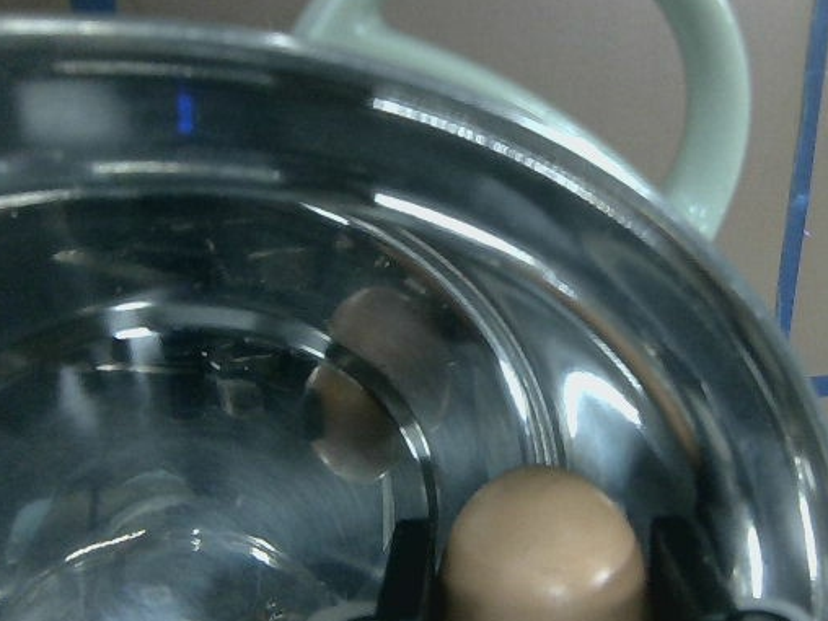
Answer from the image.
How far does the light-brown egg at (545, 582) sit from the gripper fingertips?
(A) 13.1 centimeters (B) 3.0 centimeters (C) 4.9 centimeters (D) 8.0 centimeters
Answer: B
